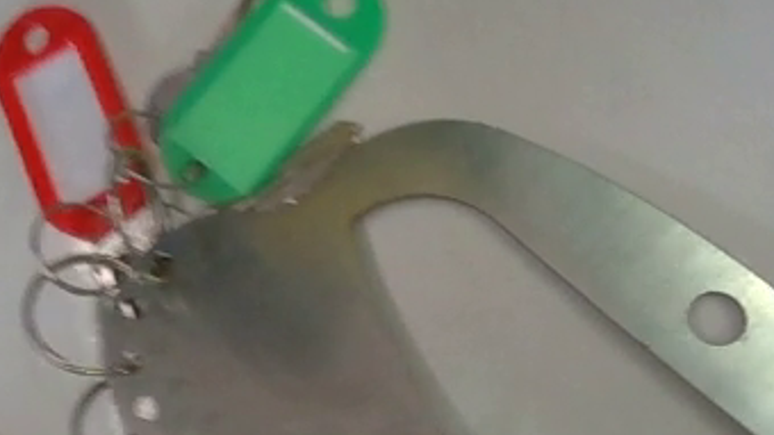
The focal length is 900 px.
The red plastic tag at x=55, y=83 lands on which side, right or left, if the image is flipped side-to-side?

right

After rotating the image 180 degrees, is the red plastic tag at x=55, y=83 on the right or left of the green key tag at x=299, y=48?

right

